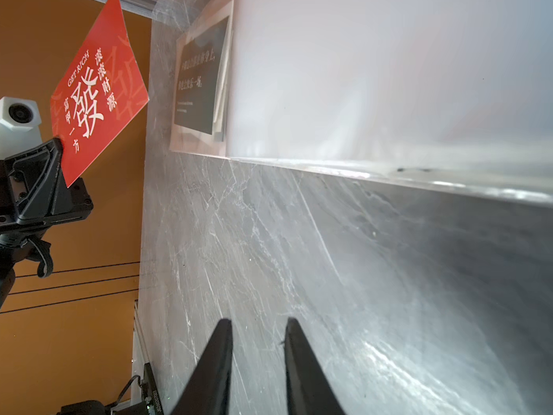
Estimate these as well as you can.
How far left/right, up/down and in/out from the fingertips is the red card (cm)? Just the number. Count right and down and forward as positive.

(-12.9, -5.0, +15.8)

